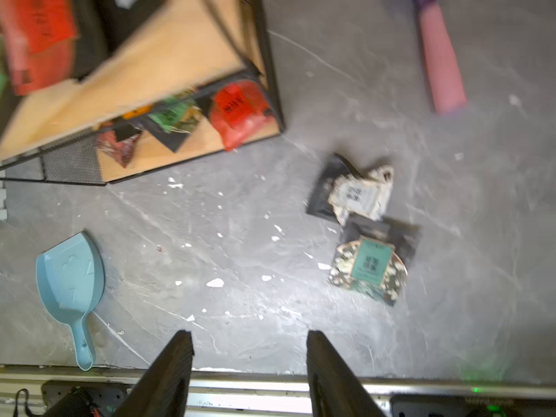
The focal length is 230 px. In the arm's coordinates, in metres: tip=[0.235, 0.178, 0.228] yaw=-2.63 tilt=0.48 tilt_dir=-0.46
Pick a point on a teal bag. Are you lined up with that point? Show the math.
Teal bag: at (370, 263)
Spot straight below the gripper: (293, 238)
Offset right in the picture: about 0.091 m
Offset up in the picture: about -0.022 m
Picture right, in the arm's axes = (cos(yaw), sin(yaw)) = (cos(-2.63), sin(-2.63)) = (-0.872, -0.490)
Picture up, in the arm's axes = (-sin(yaw), cos(yaw)) = (0.490, -0.872)
Move = offset right * picture right + offset up * picture up = 0.091 * (-0.872, -0.490) + (-0.022) * (0.490, -0.872) = (-0.090, -0.025) m
Target = tip + move = (0.235, 0.178) + (-0.090, -0.025) = (0.145, 0.153) m
Distance to move = sqrt((-0.090)^2 + (-0.025)^2) = 0.093 m
Lined up (within 0.02 m)? 0.093 >= 0.02, so no
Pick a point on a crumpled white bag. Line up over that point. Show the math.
Crumpled white bag: at (359, 195)
Spot straight below the gripper: (293, 238)
Offset right in the picture: about 0.075 m
Offset up in the picture: about 0.054 m
Picture right, in the arm's axes = (cos(yaw), sin(yaw)) = (cos(-2.63), sin(-2.63)) = (-0.872, -0.490)
Picture up, in the arm's axes = (-sin(yaw), cos(yaw)) = (0.490, -0.872)
Move = offset right * picture right + offset up * picture up = 0.075 * (-0.872, -0.490) + 0.054 * (0.490, -0.872) = (-0.039, -0.084) m
Target = tip + move = (0.235, 0.178) + (-0.039, -0.084) = (0.196, 0.094) m
Distance to move = sqrt((-0.039)^2 + (-0.084)^2) = 0.093 m
Already lined up (within 0.02 m)? 0.093 >= 0.02, so no
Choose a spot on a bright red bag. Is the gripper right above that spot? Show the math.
Bright red bag: at (238, 108)
Spot straight below the gripper: (293, 238)
Offset right in the picture: about -0.068 m
Offset up in the picture: about 0.153 m
Picture right, in the arm's axes = (cos(yaw), sin(yaw)) = (cos(-2.63), sin(-2.63)) = (-0.872, -0.490)
Picture up, in the arm's axes = (-sin(yaw), cos(yaw)) = (0.490, -0.872)
Move = offset right * picture right + offset up * picture up = -0.068 * (-0.872, -0.490) + 0.153 * (0.490, -0.872) = (0.134, -0.100) m
Target = tip + move = (0.235, 0.178) + (0.134, -0.100) = (0.369, 0.078) m
Distance to move = sqrt(0.134^2 + (-0.100)^2) = 0.167 m
Lined up (within 0.02 m)? 0.167 >= 0.02, so no
